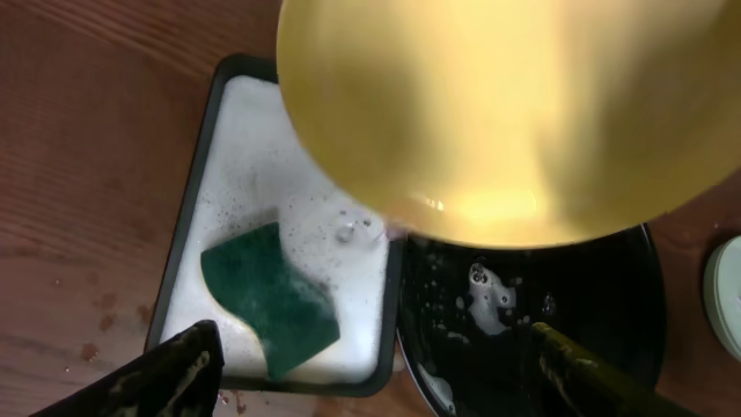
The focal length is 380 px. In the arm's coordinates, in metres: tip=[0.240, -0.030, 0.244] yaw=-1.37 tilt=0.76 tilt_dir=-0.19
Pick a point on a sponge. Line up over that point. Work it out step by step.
Sponge: pixel (272, 302)
Going straight down, the gripper lands at: (275, 310)
Error right in the picture ≈ -0.003 m
Error up in the picture ≈ 0.006 m
Picture right, in the arm's axes = (cos(yaw), sin(yaw)) = (cos(-1.37), sin(-1.37)) = (0.199, -0.980)
Picture up, in the arm's axes = (-sin(yaw), cos(yaw)) = (0.980, 0.199)
Move = error right × picture right + error up × picture up = -0.003 × (0.199, -0.980) + 0.006 × (0.980, 0.199) = (0.005, 0.004) m
Goal = tip + move = (0.240, -0.030) + (0.005, 0.004) = (0.245, -0.026) m
Length of the move = √(0.005² + 0.004²) = 0.006 m
Lined up to begin with (within 0.02 m)? 0.006 < 0.02, so yes
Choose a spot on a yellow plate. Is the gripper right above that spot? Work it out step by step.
Yellow plate: pixel (510, 105)
Going straight down, the gripper lands at: (275, 310)
Error right in the picture ≈ 0.078 m
Error up in the picture ≈ 0.095 m
Picture right, in the arm's axes = (cos(yaw), sin(yaw)) = (cos(-1.37), sin(-1.37)) = (0.199, -0.980)
Picture up, in the arm's axes = (-sin(yaw), cos(yaw)) = (0.980, 0.199)
Move = error right × picture right + error up × picture up = 0.078 × (0.199, -0.980) + 0.095 × (0.980, 0.199) = (0.109, -0.058) m
Goal = tip + move = (0.240, -0.030) + (0.109, -0.058) = (0.349, -0.088) m
Length of the move = √(0.109² + (-0.058)²) = 0.123 m
Lined up (within 0.02 m)? 0.123 ≥ 0.02, so no
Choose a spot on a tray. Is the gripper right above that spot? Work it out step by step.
Tray: pixel (186, 220)
Going straight down, the gripper lands at: (275, 310)
Error right in the picture ≈ -0.074 m
Error up in the picture ≈ 0.070 m
Picture right, in the arm's axes = (cos(yaw), sin(yaw)) = (cos(-1.37), sin(-1.37)) = (0.199, -0.980)
Picture up, in the arm's axes = (-sin(yaw), cos(yaw)) = (0.980, 0.199)
Move = error right × picture right + error up × picture up = -0.074 × (0.199, -0.980) + 0.070 × (0.980, 0.199) = (0.054, 0.086) m
Goal = tip + move = (0.240, -0.030) + (0.054, 0.086) = (0.294, 0.056) m
Length of the move = √(0.054² + 0.086²) = 0.102 m
Lined up (within 0.02 m)? 0.102 ≥ 0.02, so no
